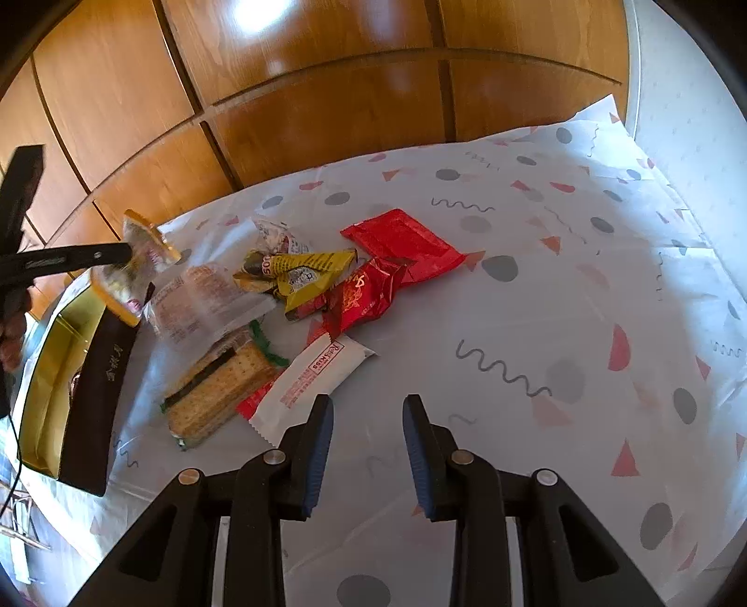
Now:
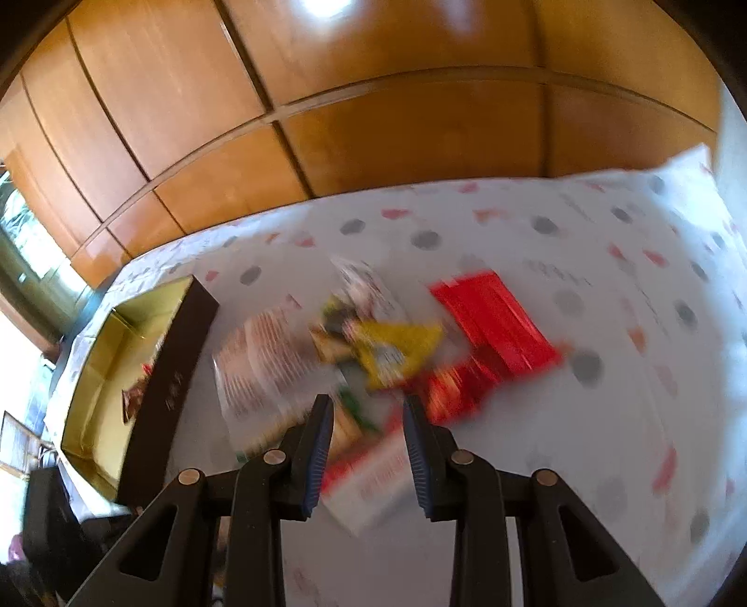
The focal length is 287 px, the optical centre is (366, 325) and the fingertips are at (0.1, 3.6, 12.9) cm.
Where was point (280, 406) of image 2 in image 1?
[215, 330]
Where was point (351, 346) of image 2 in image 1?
[270, 280]
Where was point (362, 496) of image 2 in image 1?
[285, 405]
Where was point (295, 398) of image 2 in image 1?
[228, 323]
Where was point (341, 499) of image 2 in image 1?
[266, 415]
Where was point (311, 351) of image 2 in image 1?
[236, 289]
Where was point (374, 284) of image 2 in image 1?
[289, 233]
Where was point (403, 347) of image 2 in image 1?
[315, 268]
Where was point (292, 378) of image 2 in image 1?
[223, 307]
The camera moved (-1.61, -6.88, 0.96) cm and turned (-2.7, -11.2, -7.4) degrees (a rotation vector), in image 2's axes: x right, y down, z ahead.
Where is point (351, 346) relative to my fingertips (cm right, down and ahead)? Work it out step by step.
Same point in image 1: (270, 280)
Lens distortion: small
Corrected for the turn = (270, 280) rotated by (2.7, 11.2, 7.4) degrees = (336, 260)
Shift in y = 260 - 346 = -86 px
Pixels from centre = 260 - 325 = -65 px
Depth = (focal length * move down - pixels from centre * move ahead) / shift = (287 * (-6.88) - (-65) * 0.96) / (-86) = (-1974.56 - (-62.4)) / (-86) = -1912.16 / (-86) = 22.2 cm
Right of the camera = (x - centre x) * depth / focal length = (351 - 366) * 22.2 / 287 = -1.2 cm
Down from the camera = (y - centre y) * depth / focal length = (346 - 325) * 22.2 / 287 = 1.6 cm
From the fingertips = (right, down, depth) - fingertips = (-1.2, 1.6, 22.2) - (0.1, 3.6, 12.9) = (-1.3, -2.0, 9.3) cm
Between the fingers? no
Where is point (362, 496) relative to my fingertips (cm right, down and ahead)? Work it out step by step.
Same point in image 1: (285, 405)
Lens distortion: too large to triangulate
Depth by eye: about 15.3 cm
Right of the camera: about -0.2 cm
Down from the camera: about 10.4 cm
From the fingertips = (right, down, depth) - fingertips = (-0.2, 10.4, 15.3) - (0.1, 3.6, 12.9) = (-0.3, 6.8, 2.4) cm
Between the fingers? no
